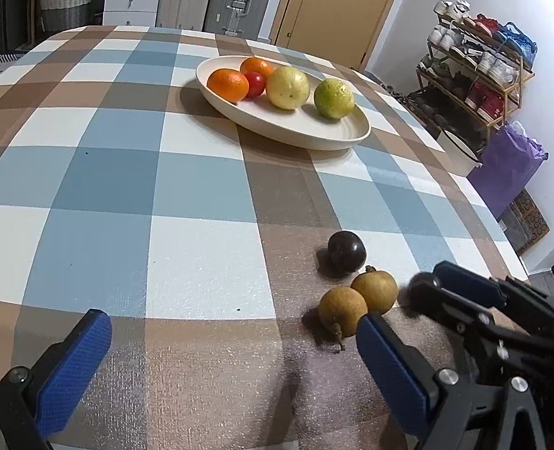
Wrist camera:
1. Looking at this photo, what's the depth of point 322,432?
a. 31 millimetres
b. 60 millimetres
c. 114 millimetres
c
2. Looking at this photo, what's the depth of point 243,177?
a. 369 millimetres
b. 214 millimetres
b
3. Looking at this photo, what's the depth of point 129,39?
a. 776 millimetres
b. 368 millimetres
b
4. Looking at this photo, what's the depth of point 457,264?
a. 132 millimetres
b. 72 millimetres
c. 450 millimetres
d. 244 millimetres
d
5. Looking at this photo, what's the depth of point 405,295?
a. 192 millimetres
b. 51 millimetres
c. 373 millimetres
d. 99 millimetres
a
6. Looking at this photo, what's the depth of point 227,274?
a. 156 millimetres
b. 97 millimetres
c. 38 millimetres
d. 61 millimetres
a
